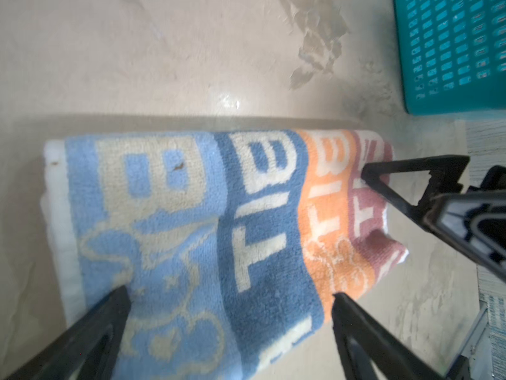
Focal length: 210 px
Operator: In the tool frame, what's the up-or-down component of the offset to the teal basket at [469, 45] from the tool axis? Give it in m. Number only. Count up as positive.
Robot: 0.108
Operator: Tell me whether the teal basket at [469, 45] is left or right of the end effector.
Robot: right
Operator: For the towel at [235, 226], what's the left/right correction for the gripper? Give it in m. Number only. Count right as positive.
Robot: 0.005
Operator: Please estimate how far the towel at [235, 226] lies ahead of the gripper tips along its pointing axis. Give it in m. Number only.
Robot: 0.033
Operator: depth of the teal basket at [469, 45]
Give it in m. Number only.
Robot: 0.218
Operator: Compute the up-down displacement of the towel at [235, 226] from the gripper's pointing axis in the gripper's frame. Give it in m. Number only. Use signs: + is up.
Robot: 0.016
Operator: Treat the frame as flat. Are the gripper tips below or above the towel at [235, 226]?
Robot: below
